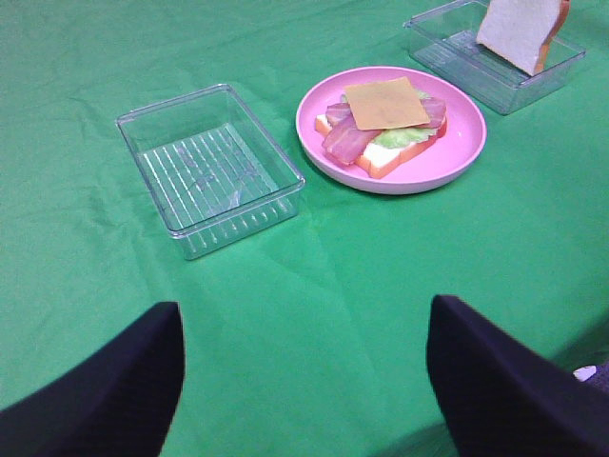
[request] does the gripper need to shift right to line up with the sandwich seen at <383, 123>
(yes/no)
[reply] Yes
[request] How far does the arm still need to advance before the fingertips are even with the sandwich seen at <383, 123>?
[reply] Estimated 0.417 m.
